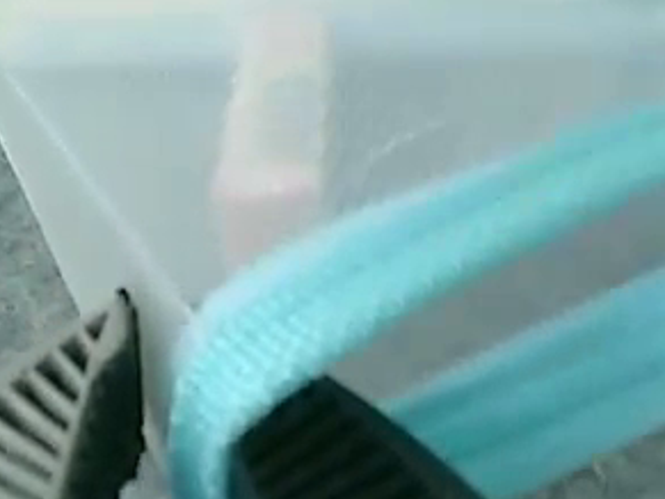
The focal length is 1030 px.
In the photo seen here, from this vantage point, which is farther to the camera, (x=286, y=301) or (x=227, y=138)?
(x=227, y=138)

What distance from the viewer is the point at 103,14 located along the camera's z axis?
22.6 centimetres

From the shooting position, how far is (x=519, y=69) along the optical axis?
0.699ft

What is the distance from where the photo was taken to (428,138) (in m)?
0.202

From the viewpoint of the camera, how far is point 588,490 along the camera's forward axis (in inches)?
7.51

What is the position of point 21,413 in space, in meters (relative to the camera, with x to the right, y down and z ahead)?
(-0.031, 0.016, 0.102)

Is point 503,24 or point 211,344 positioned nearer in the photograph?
point 211,344

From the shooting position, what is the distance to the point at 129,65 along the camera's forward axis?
8.48 inches

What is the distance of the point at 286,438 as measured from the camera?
101 millimetres

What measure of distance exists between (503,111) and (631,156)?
8.7 cm

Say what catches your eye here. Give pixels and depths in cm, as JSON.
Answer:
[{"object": "stationery", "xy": [273, 108], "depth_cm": 21.1}]

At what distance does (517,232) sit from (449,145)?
8.9 cm

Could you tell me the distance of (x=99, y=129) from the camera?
20.2cm

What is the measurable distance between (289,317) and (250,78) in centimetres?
12.1

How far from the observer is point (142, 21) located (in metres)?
0.224

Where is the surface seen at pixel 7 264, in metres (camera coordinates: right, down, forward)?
(-0.073, 0.003, 0.229)
